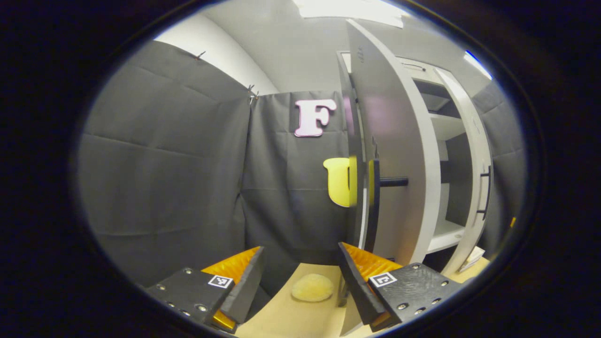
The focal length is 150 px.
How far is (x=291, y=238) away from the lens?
0.791m

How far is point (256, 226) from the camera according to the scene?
2.680 ft

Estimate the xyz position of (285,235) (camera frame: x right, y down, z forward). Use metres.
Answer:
(-0.088, 0.420, 0.796)

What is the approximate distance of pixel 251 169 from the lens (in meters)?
0.839

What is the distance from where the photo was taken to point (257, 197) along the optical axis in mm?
824

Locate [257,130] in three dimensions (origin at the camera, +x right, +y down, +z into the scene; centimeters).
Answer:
(-26.1, -28.1, 85.7)

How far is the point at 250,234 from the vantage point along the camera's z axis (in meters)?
0.821

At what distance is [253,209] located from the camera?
0.823m

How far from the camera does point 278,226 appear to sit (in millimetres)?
801

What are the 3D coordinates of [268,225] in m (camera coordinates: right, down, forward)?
(-0.187, 0.357, 0.809)

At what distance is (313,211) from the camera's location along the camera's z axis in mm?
785

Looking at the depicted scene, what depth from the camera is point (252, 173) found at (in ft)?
2.746
